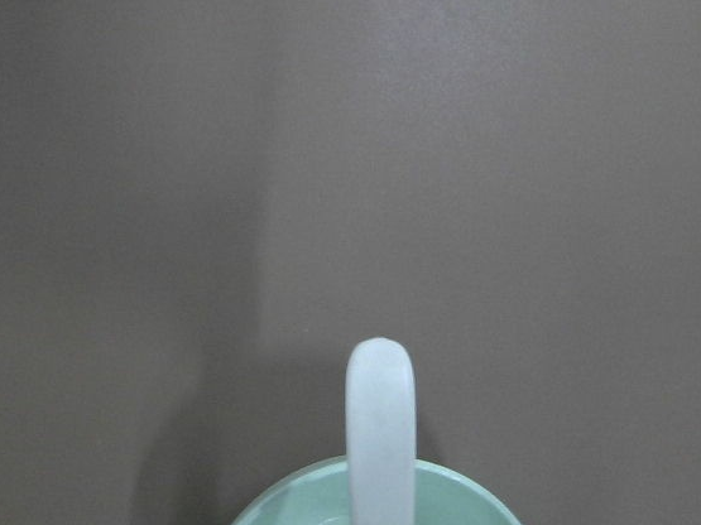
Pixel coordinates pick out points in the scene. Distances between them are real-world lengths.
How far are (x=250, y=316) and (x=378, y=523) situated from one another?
0.438 ft

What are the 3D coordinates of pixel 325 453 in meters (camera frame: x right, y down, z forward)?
(-0.011, 0.081, 0.248)

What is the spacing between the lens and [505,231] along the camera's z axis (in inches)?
10.65

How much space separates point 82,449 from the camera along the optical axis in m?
0.229

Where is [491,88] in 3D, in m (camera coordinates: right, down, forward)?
(0.066, -0.081, 0.273)

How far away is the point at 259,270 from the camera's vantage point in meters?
0.247

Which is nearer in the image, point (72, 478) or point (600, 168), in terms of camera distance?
point (72, 478)

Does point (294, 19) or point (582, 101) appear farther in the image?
point (582, 101)

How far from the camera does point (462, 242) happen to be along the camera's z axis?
10.48 inches

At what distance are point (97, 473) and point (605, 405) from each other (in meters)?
0.223

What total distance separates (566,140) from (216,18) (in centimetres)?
16.9

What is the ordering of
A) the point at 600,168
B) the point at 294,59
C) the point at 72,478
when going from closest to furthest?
the point at 72,478, the point at 294,59, the point at 600,168

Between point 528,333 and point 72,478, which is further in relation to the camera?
point 528,333

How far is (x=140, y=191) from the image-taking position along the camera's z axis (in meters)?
0.239

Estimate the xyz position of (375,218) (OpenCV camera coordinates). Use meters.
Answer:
(0.011, -0.019, 0.259)

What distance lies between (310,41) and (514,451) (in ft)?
0.669

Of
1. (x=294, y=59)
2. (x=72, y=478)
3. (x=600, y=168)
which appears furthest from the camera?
(x=600, y=168)

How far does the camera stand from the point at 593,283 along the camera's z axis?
0.912 ft

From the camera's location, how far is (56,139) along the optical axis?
23.4 cm

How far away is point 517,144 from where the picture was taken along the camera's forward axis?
0.274 m

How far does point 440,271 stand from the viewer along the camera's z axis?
26.3cm

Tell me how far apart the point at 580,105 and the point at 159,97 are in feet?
0.634

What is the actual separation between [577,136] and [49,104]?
23.4 cm
